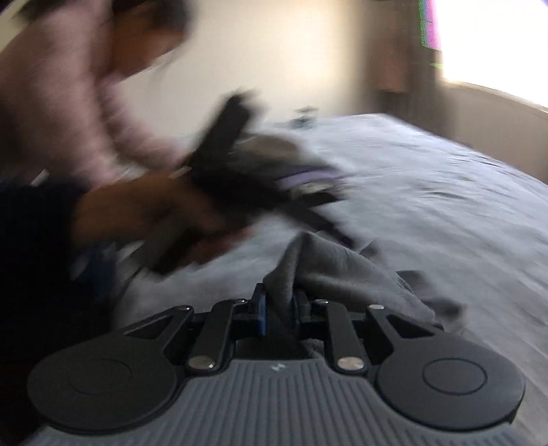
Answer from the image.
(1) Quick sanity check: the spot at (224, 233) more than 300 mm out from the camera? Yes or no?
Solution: No
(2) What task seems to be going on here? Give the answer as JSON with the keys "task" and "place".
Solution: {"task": "handling a piece of grey fabric with grippers", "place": "over a bed"}
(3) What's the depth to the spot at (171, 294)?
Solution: 294 mm
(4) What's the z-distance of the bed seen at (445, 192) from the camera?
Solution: 550 mm
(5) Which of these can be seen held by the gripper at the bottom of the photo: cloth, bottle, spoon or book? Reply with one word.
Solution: Cloth
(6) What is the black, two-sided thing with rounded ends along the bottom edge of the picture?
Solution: It is the gripper that the camera is mounted with, with its jaws reaching up into the view.
